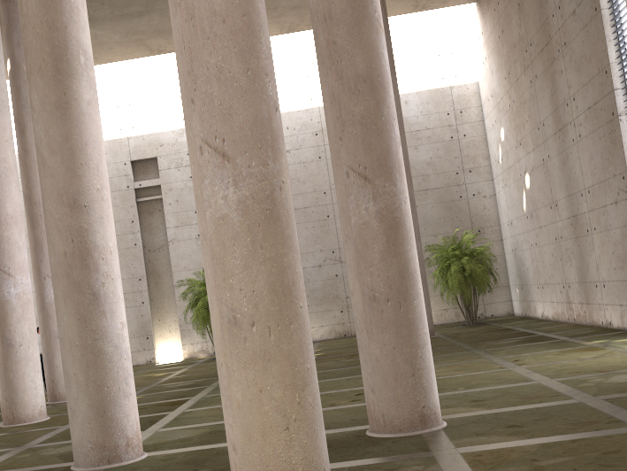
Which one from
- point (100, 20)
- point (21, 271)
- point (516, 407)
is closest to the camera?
point (516, 407)

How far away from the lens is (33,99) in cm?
908

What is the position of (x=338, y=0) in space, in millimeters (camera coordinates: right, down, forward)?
(265, -2558, 8657)

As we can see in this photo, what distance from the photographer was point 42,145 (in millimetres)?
8982

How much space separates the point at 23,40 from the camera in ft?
30.2

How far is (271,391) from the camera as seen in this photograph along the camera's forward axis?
5.95 metres

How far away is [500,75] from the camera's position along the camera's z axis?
80.8 feet

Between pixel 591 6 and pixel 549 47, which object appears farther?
pixel 549 47

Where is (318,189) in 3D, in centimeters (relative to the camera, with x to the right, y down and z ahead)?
(18, -164, 2787)

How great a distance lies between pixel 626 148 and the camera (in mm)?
15460

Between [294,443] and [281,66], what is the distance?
77.4 ft

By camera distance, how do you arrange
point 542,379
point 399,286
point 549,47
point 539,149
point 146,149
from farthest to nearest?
point 146,149 > point 539,149 > point 549,47 > point 542,379 > point 399,286

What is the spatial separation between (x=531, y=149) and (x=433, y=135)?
19.9 feet

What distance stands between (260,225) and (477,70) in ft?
76.6

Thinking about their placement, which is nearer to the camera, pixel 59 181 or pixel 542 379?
pixel 59 181

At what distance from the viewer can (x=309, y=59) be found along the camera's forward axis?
2822 cm

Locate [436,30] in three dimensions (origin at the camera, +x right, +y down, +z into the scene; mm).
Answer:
(4316, -7210, 28131)

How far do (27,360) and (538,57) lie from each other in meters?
14.3

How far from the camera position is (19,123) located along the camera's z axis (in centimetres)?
1797

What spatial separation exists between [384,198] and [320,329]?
19.4m

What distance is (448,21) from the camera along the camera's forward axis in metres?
28.3

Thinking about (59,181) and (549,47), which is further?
(549,47)

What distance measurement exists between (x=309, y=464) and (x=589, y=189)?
44.6ft
